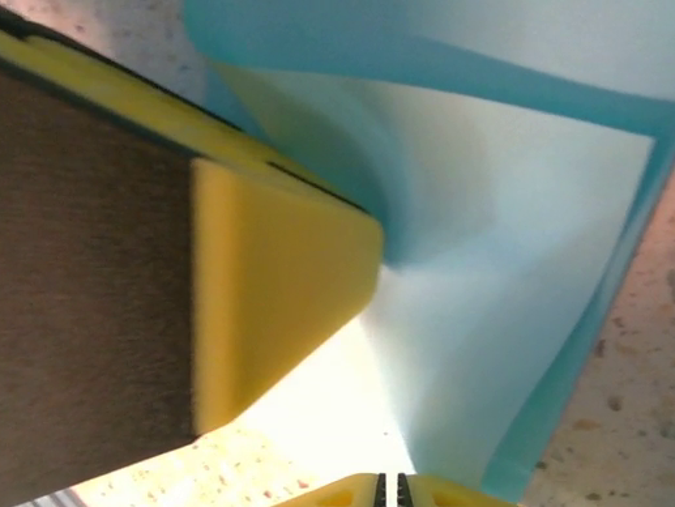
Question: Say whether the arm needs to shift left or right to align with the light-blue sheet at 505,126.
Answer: right

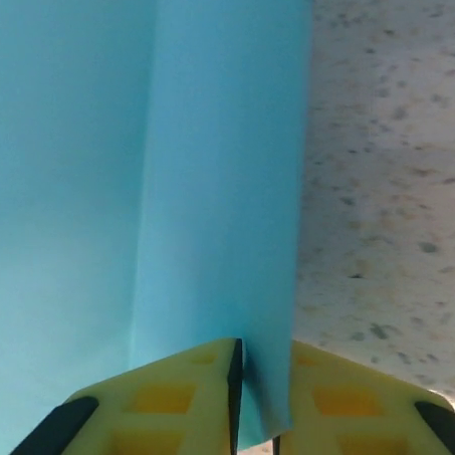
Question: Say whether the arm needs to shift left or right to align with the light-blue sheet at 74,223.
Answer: left

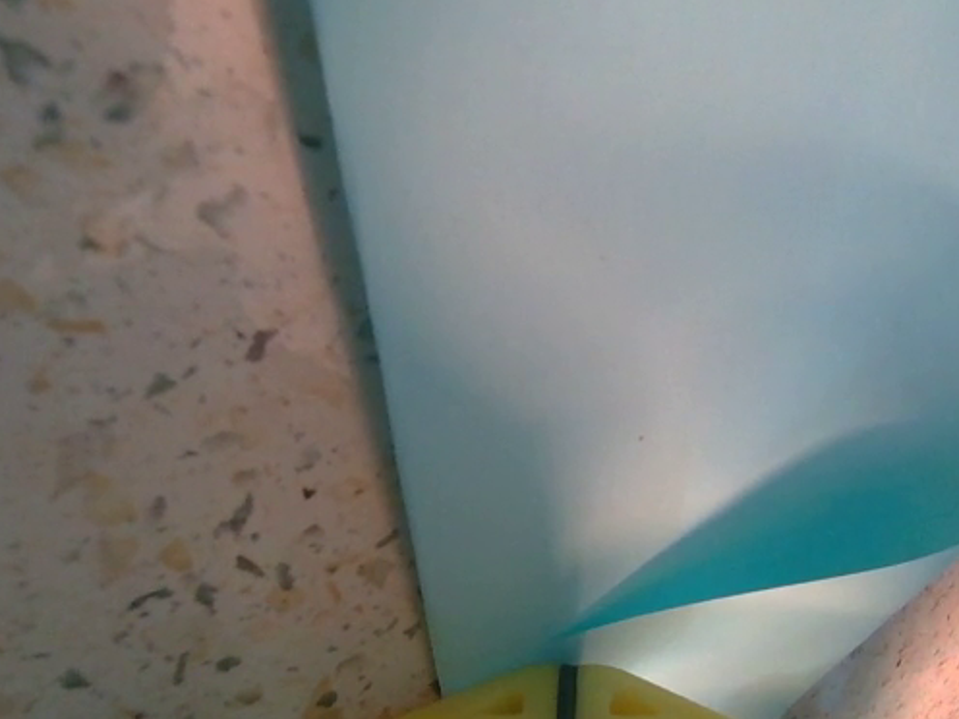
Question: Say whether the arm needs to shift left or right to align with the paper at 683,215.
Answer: right

